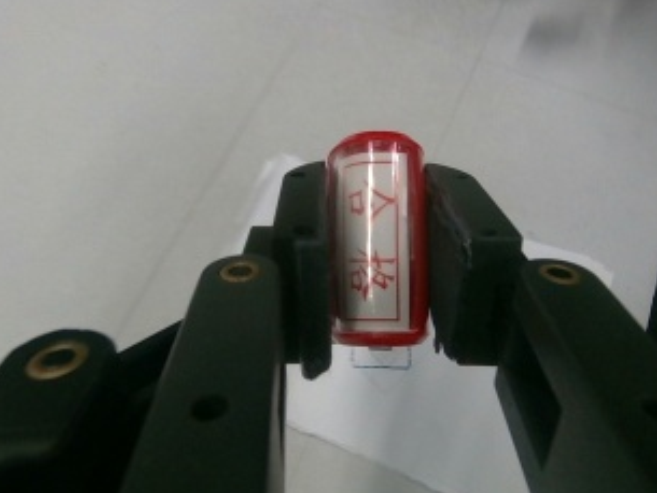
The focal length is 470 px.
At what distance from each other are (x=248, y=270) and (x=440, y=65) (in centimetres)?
19.9

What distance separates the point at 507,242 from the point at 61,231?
0.206 metres

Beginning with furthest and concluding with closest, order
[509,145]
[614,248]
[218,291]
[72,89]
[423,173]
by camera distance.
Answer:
1. [72,89]
2. [509,145]
3. [614,248]
4. [423,173]
5. [218,291]

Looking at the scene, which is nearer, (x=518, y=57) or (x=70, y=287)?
(x=70, y=287)

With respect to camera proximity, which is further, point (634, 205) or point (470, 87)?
point (470, 87)

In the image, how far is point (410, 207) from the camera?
104 mm

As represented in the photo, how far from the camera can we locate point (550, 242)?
0.204 meters

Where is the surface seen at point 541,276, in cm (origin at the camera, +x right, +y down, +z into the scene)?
(3.6, 0.5, 7.7)

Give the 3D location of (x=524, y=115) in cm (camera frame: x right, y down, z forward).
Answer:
(9.7, -6.5, 22.7)

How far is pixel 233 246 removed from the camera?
8.26 inches

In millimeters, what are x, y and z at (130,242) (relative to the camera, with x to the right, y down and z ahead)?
(-90, -2, 214)

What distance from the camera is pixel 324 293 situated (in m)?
0.087

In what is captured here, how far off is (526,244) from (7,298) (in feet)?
0.754

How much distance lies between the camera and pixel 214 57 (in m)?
0.247

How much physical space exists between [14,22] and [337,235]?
0.265 metres

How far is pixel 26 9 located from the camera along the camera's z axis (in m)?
0.265

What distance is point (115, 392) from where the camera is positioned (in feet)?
0.209

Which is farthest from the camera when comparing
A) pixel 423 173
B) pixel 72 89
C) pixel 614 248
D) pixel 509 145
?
pixel 72 89

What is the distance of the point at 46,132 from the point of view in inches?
9.32

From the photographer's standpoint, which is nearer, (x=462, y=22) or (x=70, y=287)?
(x=70, y=287)

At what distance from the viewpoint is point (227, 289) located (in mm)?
75

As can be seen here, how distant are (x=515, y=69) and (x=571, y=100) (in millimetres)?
32

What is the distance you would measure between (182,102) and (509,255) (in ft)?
0.667
